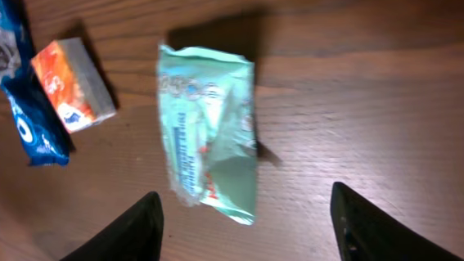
Tell me: does a rightward step of the gripper take it away from the pale green packet located at (x=205, y=76)? Write 1 for yes and 0 for no.

1

Would the blue packet located at (x=6, y=47) be to the left of the fingers in this picture? Write 1 for yes and 0 for no.

1

For the pale green packet located at (x=205, y=76) to reach the blue packet located at (x=6, y=47), which depth direction relative to the camera is needed: farther or closer?

farther

In the camera frame, which vertical direction should the end effector take to reach the pale green packet located at (x=205, y=76): down or up?

up

